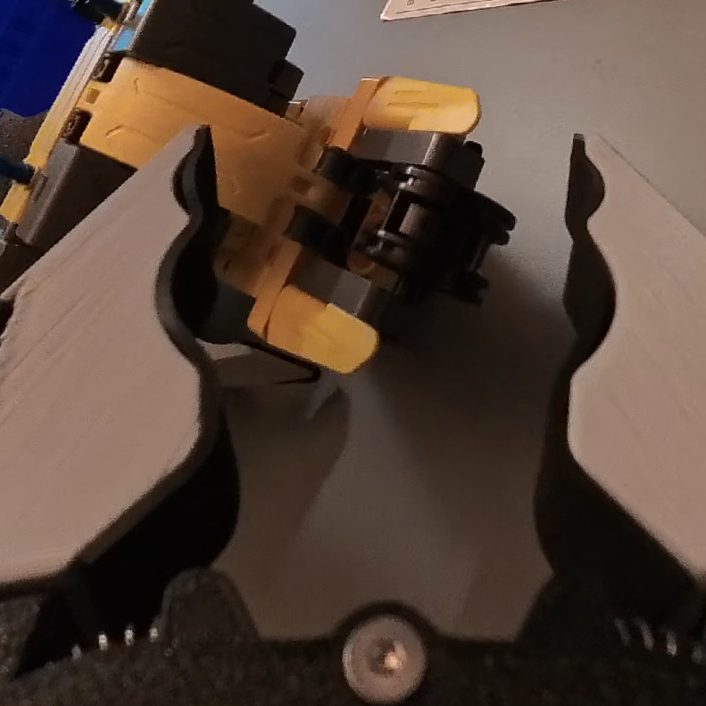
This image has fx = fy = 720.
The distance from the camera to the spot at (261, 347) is 0.25 m.
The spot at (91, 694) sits 0.06 m from the camera.
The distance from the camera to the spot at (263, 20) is 0.17 m.
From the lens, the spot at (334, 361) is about 0.15 m away.
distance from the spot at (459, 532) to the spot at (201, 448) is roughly 0.14 m
